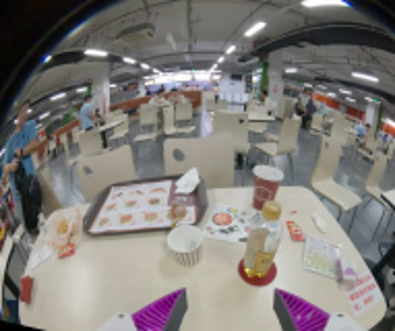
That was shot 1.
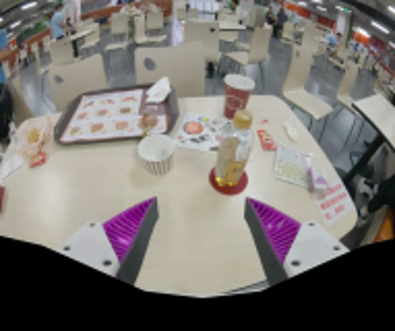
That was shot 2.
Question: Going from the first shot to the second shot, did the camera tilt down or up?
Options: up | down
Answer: down

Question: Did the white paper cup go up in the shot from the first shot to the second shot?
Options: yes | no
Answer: yes

